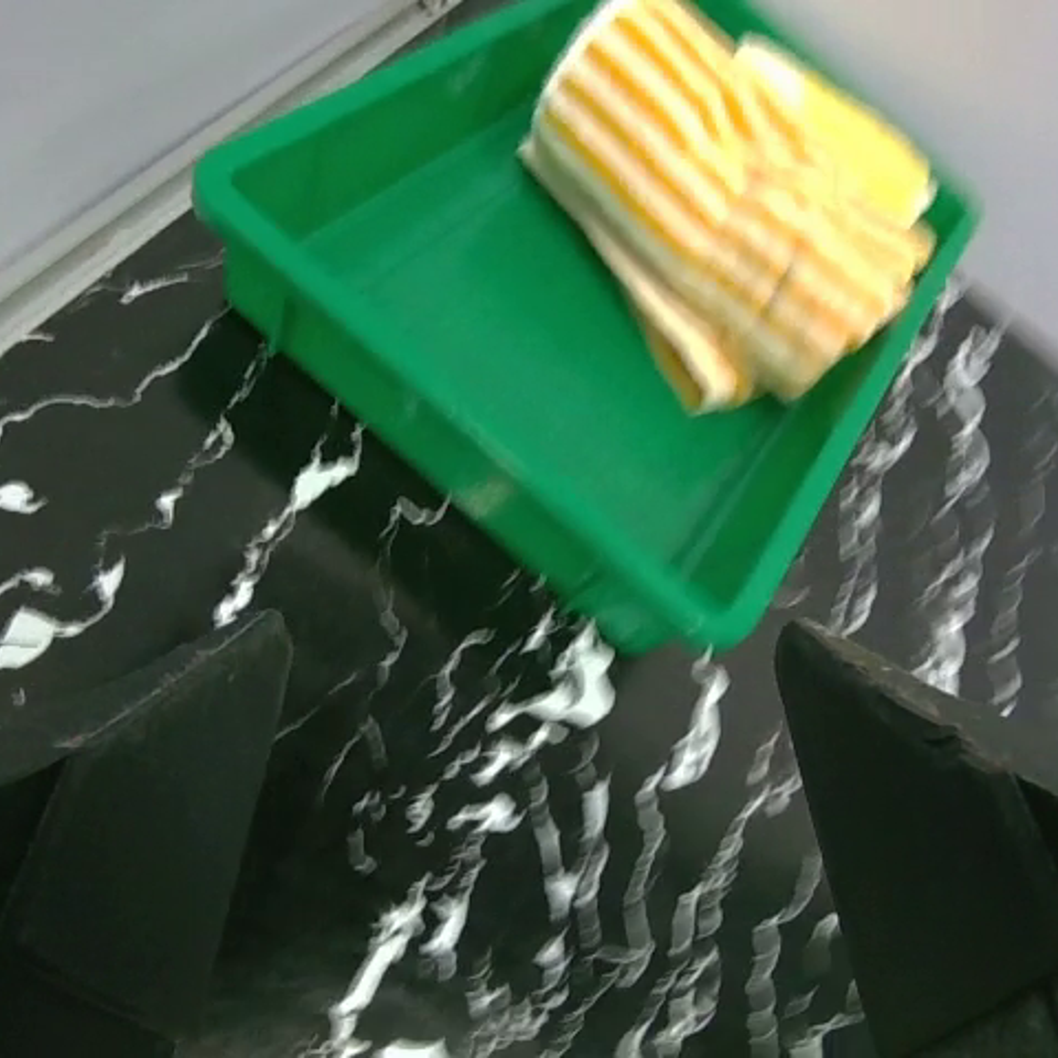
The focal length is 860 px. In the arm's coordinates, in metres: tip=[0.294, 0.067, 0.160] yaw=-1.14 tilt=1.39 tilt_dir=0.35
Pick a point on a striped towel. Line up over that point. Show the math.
Striped towel: pixel (757, 263)
Where the gripper would land: (355, 814)
Error right in the image ≈ 0.134 m
Error up in the image ≈ 0.229 m
Image right, in the arm's axes = (cos(yaw), sin(yaw)) = (cos(-1.14), sin(-1.14)) = (0.418, -0.909)
Image up, in the arm's axes = (-sin(yaw), cos(yaw)) = (0.909, 0.418)
Move = error right · image right + error up · image up = 0.134 · (0.418, -0.909) + 0.229 · (0.909, 0.418) = (0.264, -0.026) m
Target = tip + move = (0.294, 0.067) + (0.264, -0.026) = (0.558, 0.041) m
Length of the move = √(0.264² + (-0.026)²) = 0.265 m
Already lined up (within 0.02 m)? 0.265 ≥ 0.02, so no
